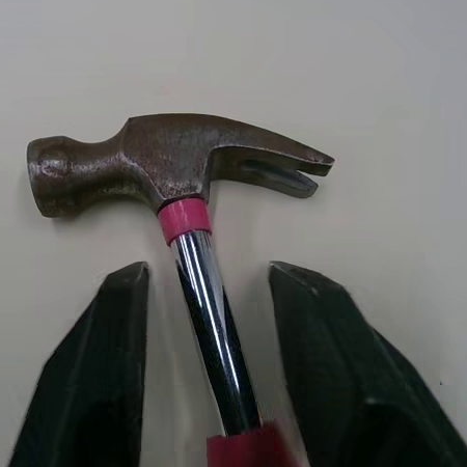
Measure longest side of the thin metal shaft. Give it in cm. 4.4 cm.
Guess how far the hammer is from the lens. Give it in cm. 10.0 cm.
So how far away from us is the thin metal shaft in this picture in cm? 9.3 cm.
